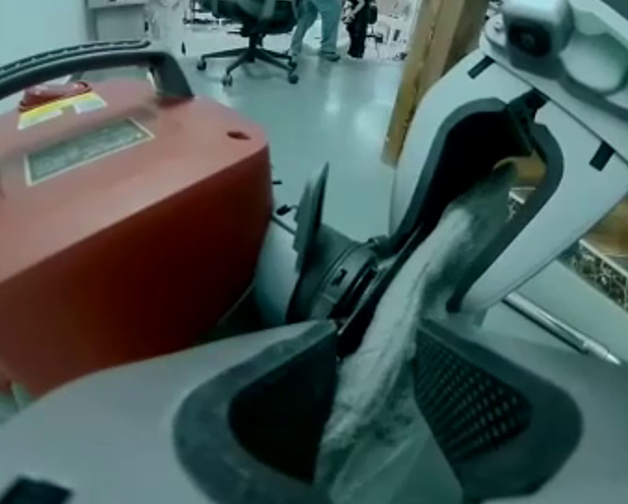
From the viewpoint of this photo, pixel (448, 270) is 4.7 inches away.
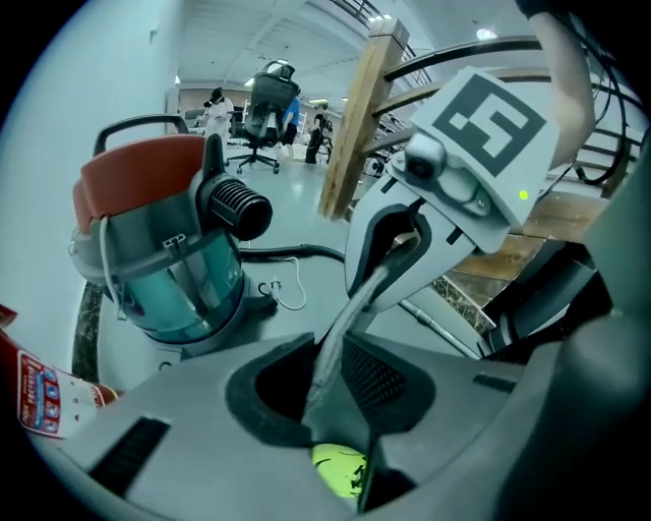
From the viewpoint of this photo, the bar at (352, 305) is 4.3 inches away.
